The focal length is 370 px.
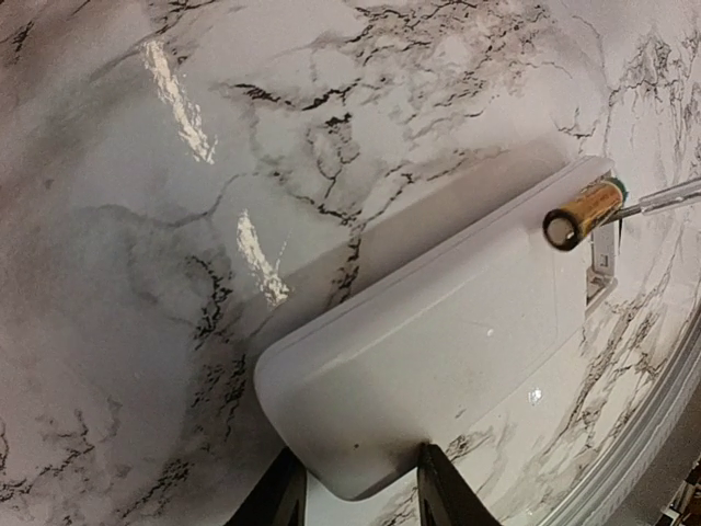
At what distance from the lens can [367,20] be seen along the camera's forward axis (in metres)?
0.084

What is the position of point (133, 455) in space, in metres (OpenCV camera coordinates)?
(-0.059, 0.049, 0.077)

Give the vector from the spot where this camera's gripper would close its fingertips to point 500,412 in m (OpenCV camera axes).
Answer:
(0.053, 0.001, 0.034)

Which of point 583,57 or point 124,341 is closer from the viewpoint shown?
point 124,341

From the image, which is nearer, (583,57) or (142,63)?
(142,63)

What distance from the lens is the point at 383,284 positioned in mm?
85

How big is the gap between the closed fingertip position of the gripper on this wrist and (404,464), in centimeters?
1.2

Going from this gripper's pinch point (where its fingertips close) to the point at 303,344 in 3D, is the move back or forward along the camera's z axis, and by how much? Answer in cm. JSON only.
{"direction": "back", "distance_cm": 1.7}

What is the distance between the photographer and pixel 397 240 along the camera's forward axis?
0.097 metres

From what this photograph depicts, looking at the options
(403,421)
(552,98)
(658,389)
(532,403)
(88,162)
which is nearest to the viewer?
(88,162)

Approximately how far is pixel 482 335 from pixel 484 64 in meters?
0.083

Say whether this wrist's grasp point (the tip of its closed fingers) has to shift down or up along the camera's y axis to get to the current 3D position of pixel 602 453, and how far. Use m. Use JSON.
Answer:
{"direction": "down", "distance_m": 0.065}

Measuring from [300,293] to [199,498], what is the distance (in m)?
0.068

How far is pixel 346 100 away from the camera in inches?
3.37

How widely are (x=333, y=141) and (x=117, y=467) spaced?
0.339 ft

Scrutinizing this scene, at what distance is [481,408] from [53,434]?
0.118 meters

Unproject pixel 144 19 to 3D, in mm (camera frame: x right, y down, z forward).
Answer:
(-50, -59, 63)

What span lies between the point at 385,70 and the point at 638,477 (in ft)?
1.230

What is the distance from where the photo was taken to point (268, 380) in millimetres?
72

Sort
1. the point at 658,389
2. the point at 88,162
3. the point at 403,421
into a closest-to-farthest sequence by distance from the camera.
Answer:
the point at 88,162 < the point at 403,421 < the point at 658,389

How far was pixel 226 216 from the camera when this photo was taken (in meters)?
0.079

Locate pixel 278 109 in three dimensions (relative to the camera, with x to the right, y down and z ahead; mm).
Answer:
(-18, -38, 80)

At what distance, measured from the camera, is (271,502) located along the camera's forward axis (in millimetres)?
65

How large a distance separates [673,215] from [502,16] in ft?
0.581

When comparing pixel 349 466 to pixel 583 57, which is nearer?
pixel 349 466

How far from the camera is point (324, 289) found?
0.092 m

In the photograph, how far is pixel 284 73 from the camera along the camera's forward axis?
3.09 inches
